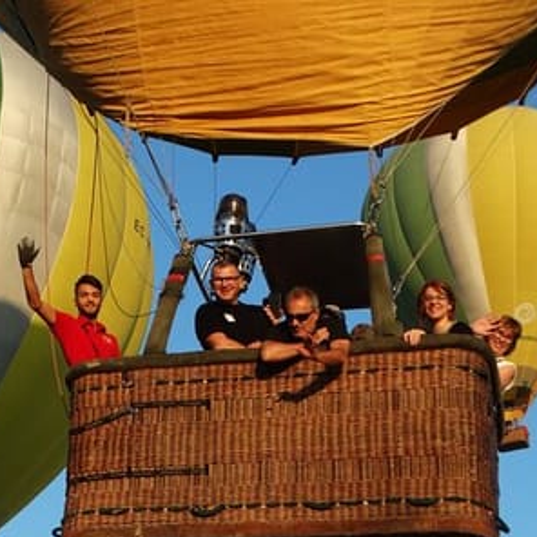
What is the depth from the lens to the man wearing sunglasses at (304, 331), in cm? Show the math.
Opposite edges: (259, 345), (349, 345)
Physical span across the view ≈ 31.0 cm
Apparent span = 349 - 259 = 90 px
Focal length ≈ 2050 px
Depth = focal length · physical span / apparent span = 2050 · 31.0 / 90 = 706.1 cm
